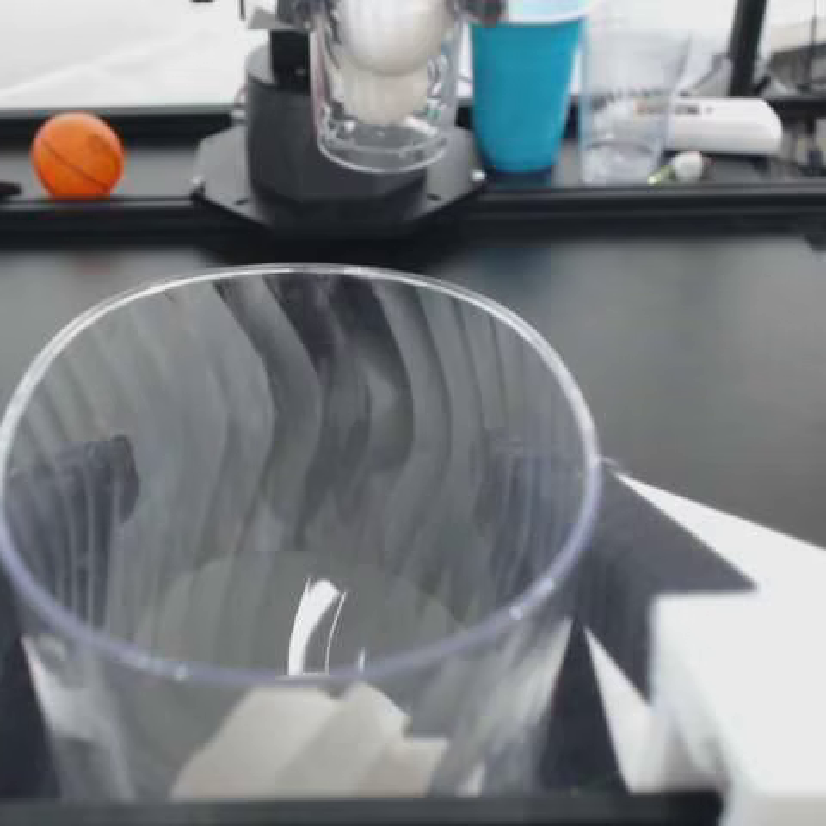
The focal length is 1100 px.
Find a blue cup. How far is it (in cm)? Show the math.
Location: (522, 59)
Edges: (473, 97), (568, 95)
Size in pixels = sqrt((568 - 473)^2 + (97 - 95)^2) = 95 px
Real size: about 6.5 cm
Depth = focal length * real size / size in pixels = 1100 * 6.5 / 95 = 75.3 cm
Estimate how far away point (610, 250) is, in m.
0.691
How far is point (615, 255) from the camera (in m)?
0.684
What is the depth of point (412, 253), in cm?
69.8
